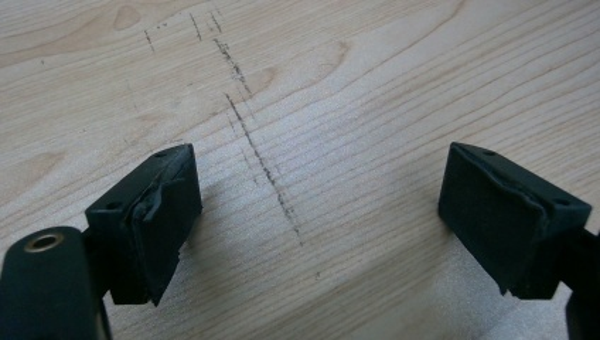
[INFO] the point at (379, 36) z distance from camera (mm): 136
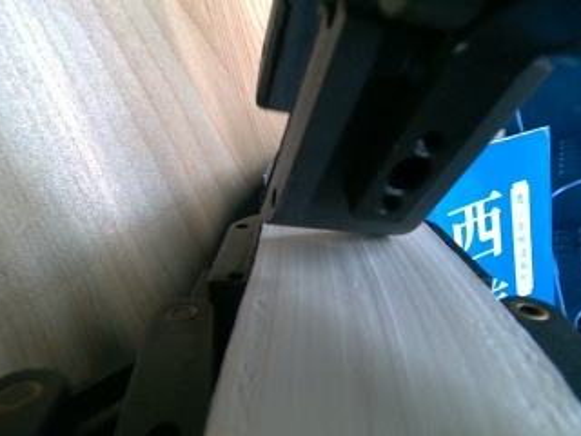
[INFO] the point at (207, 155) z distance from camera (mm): 155
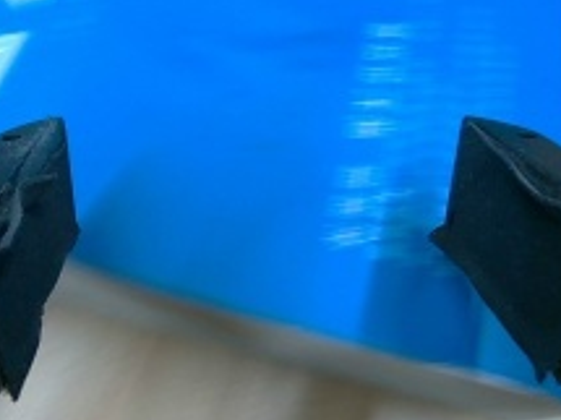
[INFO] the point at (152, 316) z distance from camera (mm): 131
